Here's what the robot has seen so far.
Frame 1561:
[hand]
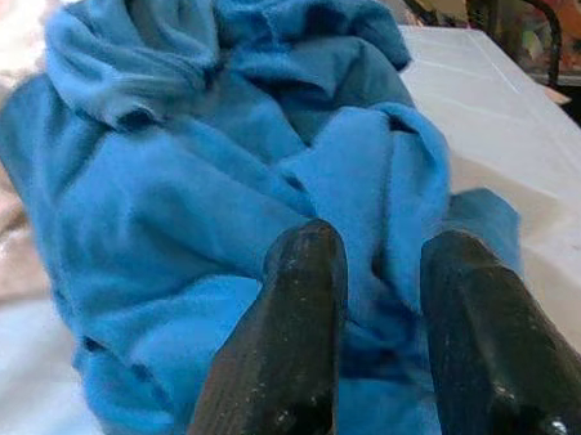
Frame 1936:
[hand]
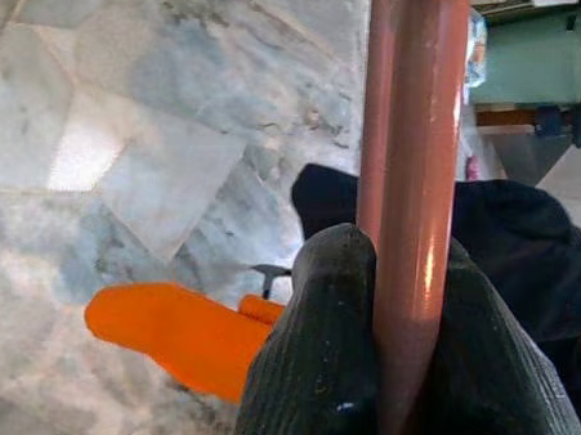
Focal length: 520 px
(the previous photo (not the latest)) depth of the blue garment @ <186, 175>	0.17m.
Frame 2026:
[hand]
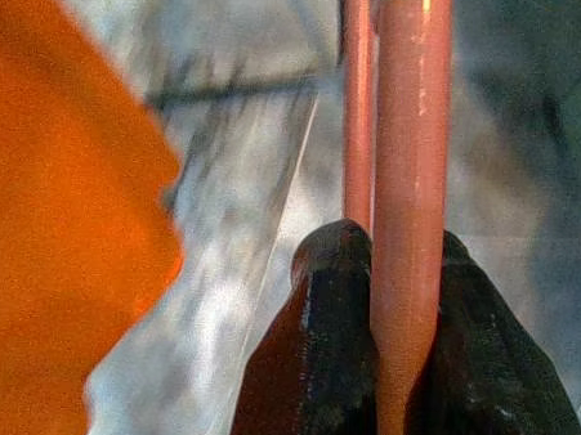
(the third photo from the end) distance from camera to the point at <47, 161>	0.20m.
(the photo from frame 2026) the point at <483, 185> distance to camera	0.79m.
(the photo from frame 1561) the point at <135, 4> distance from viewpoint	0.25m.
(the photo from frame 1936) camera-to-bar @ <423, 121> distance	0.06m.
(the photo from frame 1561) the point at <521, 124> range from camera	0.47m.
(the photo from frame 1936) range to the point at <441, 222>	0.06m.
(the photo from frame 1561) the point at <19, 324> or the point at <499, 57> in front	The point at <19, 324>.
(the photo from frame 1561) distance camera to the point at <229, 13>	0.25m.
